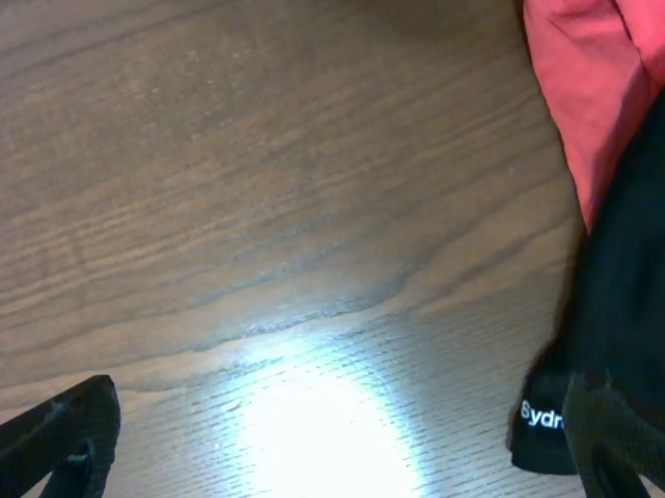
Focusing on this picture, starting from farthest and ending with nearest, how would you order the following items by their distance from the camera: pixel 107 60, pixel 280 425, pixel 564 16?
pixel 280 425
pixel 107 60
pixel 564 16

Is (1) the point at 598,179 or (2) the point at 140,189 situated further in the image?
(2) the point at 140,189

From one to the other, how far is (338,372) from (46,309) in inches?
6.84

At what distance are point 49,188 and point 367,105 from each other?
182mm

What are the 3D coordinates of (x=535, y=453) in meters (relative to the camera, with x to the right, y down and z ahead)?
(0.115, 0.116, 0.256)

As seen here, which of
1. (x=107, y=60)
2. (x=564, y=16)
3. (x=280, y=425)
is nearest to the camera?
(x=564, y=16)

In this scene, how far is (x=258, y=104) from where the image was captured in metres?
0.24

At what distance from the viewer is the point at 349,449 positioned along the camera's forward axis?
0.885 ft

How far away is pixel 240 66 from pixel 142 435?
0.730ft

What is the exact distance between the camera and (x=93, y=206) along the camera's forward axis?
254mm

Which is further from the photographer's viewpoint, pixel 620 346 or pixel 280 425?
pixel 280 425

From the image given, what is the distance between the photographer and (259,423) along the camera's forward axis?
270 mm

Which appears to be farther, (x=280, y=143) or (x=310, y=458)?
(x=310, y=458)

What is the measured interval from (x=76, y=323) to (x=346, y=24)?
8.92 inches

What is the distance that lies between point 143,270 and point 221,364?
7.0 cm

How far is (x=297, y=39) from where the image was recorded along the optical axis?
9.28 inches

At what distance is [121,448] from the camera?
0.28m

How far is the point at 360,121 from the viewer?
0.24m

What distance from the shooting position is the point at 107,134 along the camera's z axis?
248 mm

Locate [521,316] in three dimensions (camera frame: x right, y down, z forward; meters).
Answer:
(0.106, 0.038, 0.253)

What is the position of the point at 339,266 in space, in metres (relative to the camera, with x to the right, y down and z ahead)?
(0.004, 0.010, 0.253)

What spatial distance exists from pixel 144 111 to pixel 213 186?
0.05 meters

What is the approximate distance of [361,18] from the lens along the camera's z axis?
0.23 meters
